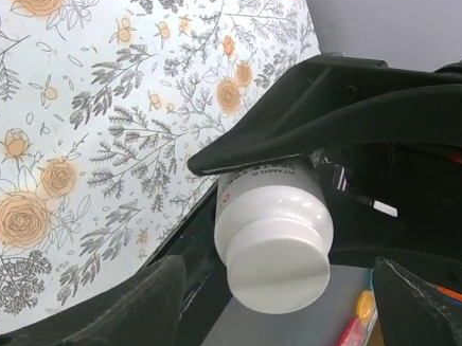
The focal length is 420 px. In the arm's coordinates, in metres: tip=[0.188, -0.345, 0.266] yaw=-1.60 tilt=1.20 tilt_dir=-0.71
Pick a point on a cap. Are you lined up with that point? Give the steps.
Cap: pixel (277, 257)
Going straight down, the gripper lands at: (270, 265)
Error right in the image ≈ 0.002 m
Error up in the image ≈ 0.003 m
Image right, in the arm's axes = (cos(yaw), sin(yaw)) = (cos(-1.60), sin(-1.60)) = (-0.029, -1.000)
Image up, in the arm's axes = (-sin(yaw), cos(yaw)) = (1.000, -0.029)
Move = error right × image right + error up × image up = 0.002 × (-0.029, -1.000) + 0.003 × (1.000, -0.029) = (0.003, -0.002) m
Target = tip + move = (0.188, -0.345) + (0.003, -0.002) = (0.191, -0.347) m
Length of the move = √(0.003² + (-0.002)²) = 0.004 m
Lined up (within 0.02 m)? 0.004 < 0.02, so yes
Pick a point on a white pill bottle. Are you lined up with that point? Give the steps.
White pill bottle: pixel (272, 217)
Going straight down, the gripper lands at: (270, 265)
Error right in the image ≈ 0.007 m
Error up in the image ≈ 0.017 m
Image right, in the arm's axes = (cos(yaw), sin(yaw)) = (cos(-1.60), sin(-1.60)) = (-0.029, -1.000)
Image up, in the arm's axes = (-sin(yaw), cos(yaw)) = (1.000, -0.029)
Move = error right × image right + error up × image up = 0.007 × (-0.029, -1.000) + 0.017 × (1.000, -0.029) = (0.017, -0.007) m
Target = tip + move = (0.188, -0.345) + (0.017, -0.007) = (0.205, -0.352) m
Length of the move = √(0.017² + (-0.007)²) = 0.018 m
Lined up (within 0.02 m)? 0.018 < 0.02, so yes
